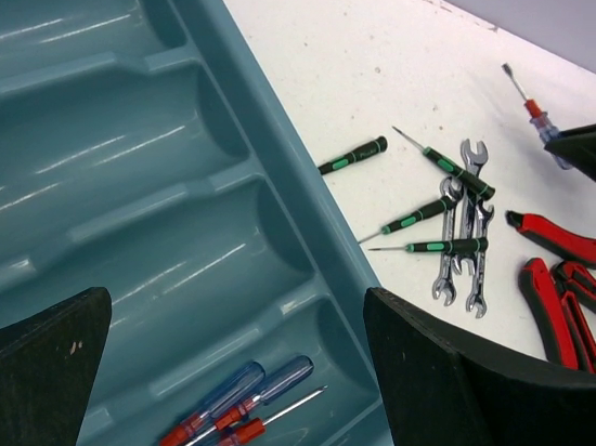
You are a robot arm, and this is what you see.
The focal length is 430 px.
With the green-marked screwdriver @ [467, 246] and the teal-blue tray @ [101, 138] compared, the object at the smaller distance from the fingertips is the teal-blue tray.
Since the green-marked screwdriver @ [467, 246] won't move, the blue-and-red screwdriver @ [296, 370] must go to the right in the image to meet it.
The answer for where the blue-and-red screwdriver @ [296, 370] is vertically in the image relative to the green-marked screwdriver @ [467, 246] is down.
